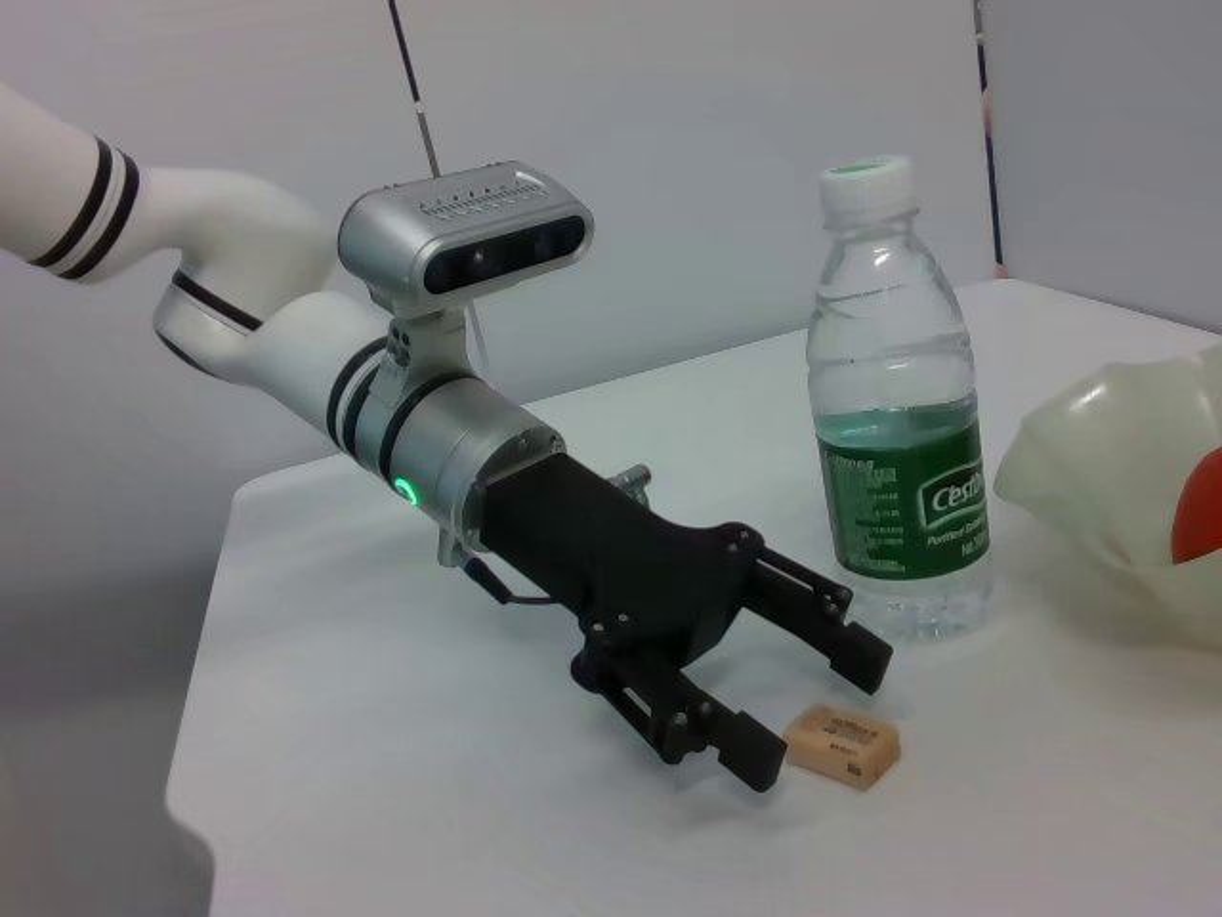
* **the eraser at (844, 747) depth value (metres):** 0.375
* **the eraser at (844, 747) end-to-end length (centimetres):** 3.6
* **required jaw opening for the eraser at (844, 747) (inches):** 0.9
